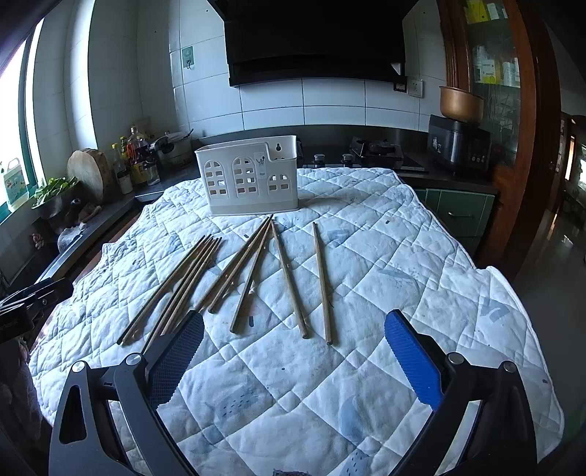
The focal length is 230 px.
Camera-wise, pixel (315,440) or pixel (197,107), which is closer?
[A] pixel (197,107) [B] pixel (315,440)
B
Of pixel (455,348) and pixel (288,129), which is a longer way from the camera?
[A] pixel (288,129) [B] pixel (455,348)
A
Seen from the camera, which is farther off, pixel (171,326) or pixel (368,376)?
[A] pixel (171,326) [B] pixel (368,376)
A
